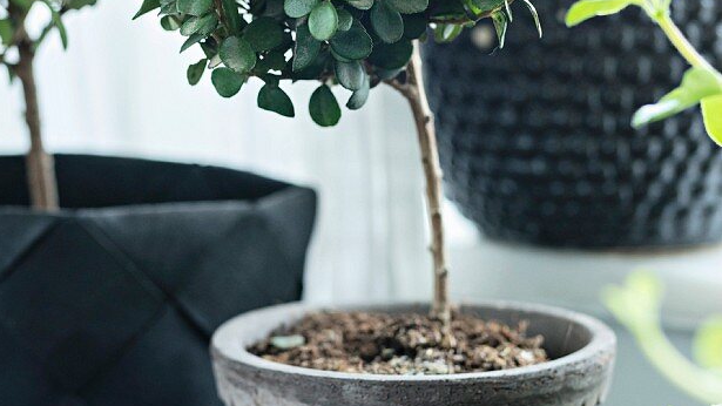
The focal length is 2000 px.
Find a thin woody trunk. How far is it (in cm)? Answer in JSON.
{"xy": [429, 177], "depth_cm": 78.4}
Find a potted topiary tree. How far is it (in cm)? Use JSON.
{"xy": [429, 392], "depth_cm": 71.2}
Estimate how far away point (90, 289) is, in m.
0.856
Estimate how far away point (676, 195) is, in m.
0.913
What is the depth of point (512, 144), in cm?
91.0
